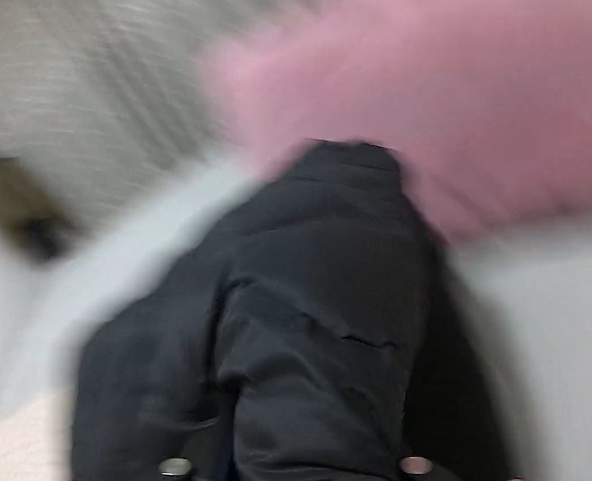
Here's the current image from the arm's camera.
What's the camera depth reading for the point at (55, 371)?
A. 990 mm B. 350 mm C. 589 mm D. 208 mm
C.
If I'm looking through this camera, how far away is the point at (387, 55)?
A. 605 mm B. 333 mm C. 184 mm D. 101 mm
B.
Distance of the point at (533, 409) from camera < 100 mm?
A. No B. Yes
A.
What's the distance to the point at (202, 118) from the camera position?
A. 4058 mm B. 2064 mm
B.
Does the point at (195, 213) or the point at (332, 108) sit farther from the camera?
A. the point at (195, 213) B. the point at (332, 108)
A.
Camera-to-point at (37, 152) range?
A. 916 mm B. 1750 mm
B.
